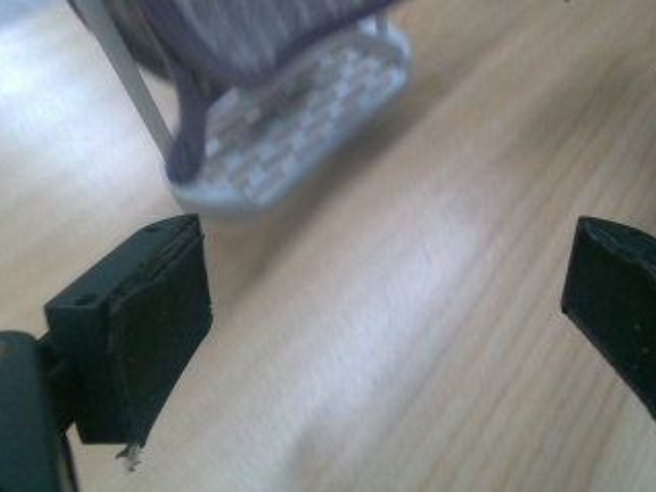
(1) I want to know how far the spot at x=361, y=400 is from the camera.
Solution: 17.2 cm
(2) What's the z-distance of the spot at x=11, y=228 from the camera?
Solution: 23.3 cm
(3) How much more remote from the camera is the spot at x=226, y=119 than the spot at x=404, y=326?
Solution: 7.0 cm
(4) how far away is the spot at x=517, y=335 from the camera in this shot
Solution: 18.0 cm
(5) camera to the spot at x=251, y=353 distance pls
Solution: 18.6 cm
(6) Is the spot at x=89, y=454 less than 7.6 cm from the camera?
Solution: Nope
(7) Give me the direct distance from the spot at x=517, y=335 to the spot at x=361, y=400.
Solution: 7.0 cm
